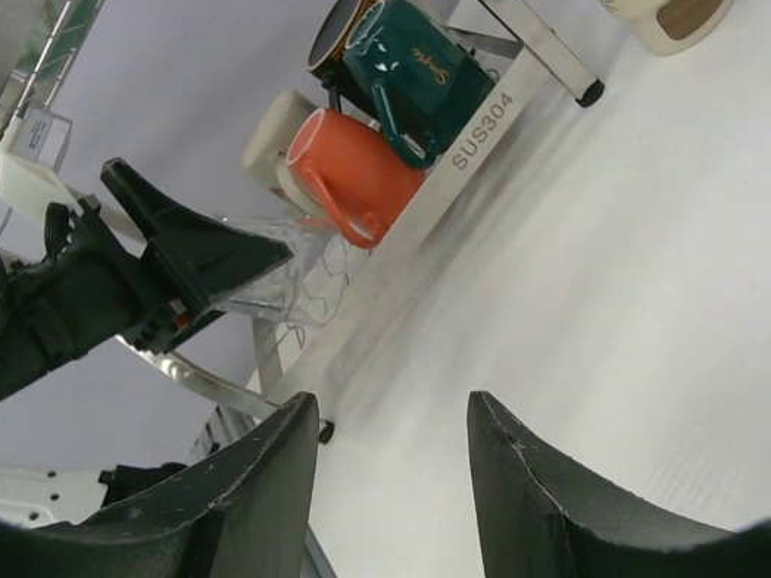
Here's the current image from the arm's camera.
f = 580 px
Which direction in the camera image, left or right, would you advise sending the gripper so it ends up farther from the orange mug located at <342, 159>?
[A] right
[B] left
[A]
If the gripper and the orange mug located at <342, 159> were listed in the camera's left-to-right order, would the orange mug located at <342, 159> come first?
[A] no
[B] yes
[B]
